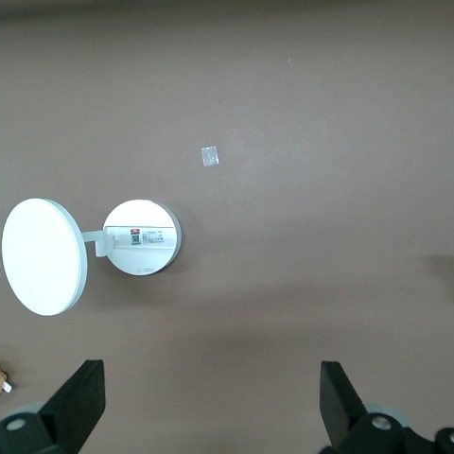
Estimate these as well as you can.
Input: Find the gripper displacement, left-right and up-down in the camera view, that aligns it with the stand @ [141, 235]. (Unit: inches)
Output: 5.4 inches left, 0.8 inches up
Input: In the approach direction, what's the distance between the fingertips and the stand in inches?
Output: 16.0 inches
